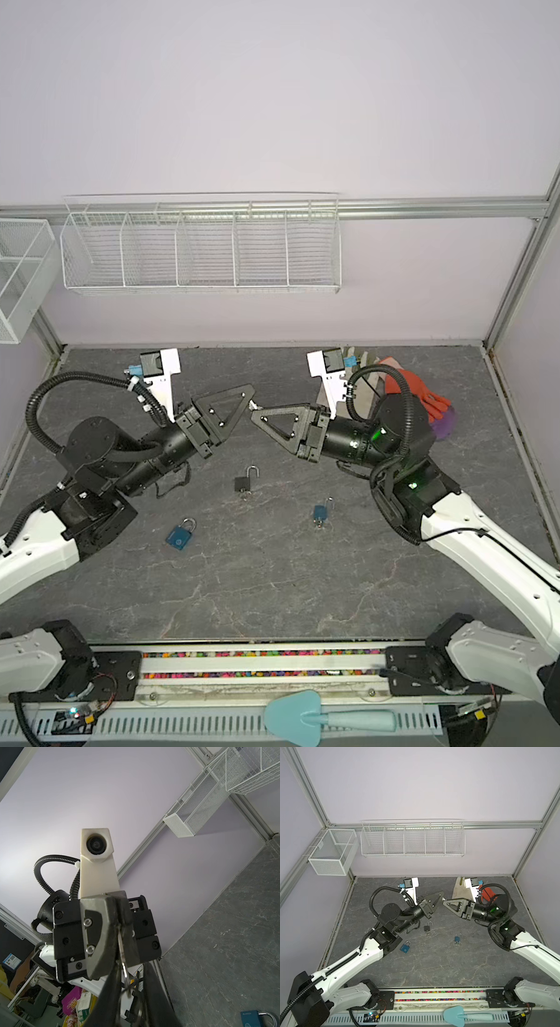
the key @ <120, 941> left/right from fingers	left: 0.5 cm
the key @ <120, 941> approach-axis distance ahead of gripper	0.7 cm
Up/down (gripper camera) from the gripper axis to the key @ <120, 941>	up
